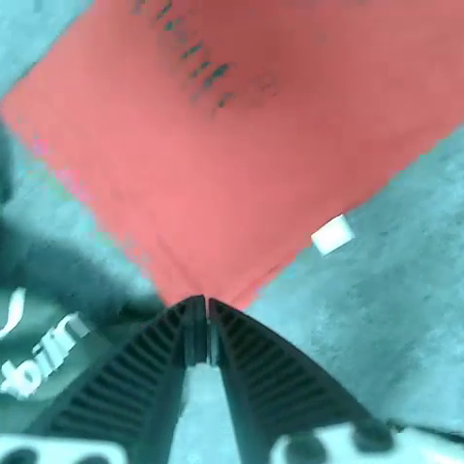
If you measured the small white tag at (333, 234) with a tape, what would you get along its longest side, in cm? A rough figure will do.
2 cm
please estimate depth for the small white tag at (333, 234)
In cm, please. A rough figure will do.
22 cm
